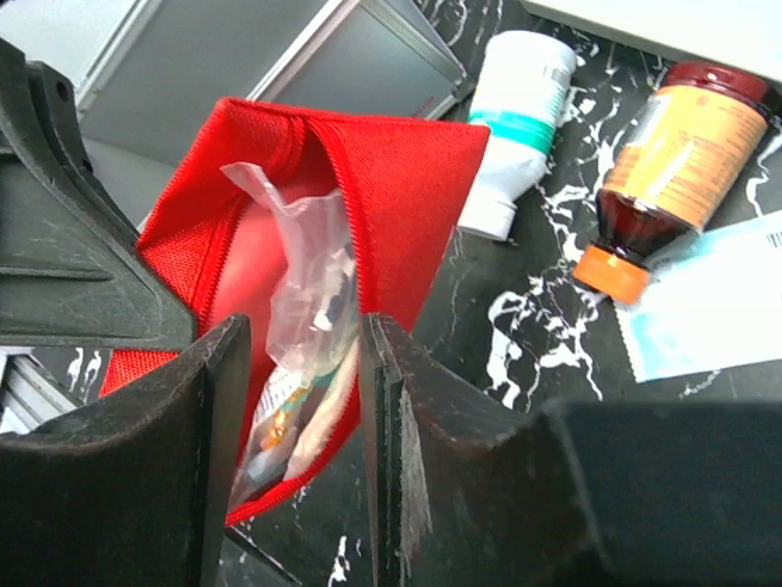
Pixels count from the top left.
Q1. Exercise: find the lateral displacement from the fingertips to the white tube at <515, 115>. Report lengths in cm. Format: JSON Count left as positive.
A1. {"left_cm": -9.8}

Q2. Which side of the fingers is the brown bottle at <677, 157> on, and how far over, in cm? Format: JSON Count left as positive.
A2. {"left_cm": -14.6}

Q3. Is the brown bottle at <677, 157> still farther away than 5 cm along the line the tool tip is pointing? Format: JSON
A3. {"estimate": true}

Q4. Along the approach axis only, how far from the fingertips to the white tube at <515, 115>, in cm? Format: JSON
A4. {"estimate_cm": 14.0}

